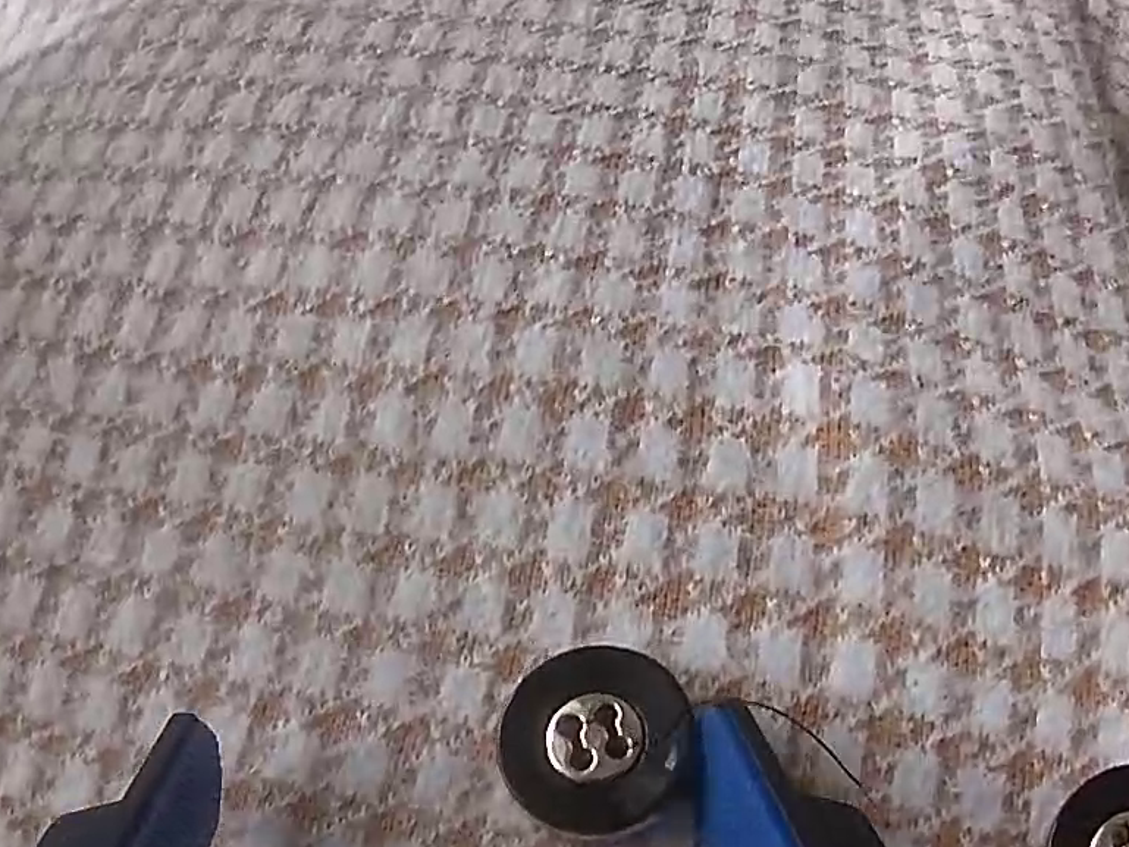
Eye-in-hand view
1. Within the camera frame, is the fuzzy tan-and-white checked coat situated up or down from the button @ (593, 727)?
up
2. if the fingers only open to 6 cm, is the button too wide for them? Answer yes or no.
No.
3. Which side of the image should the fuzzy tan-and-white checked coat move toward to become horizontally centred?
left
